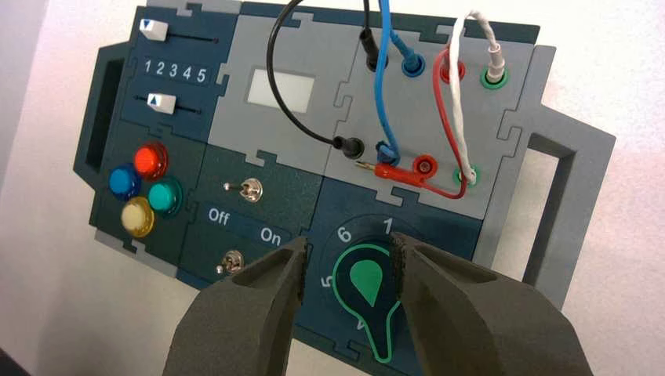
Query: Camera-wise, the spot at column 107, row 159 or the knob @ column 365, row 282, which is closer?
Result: knob @ column 365, row 282
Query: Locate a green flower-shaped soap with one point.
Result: no green flower-shaped soap in view
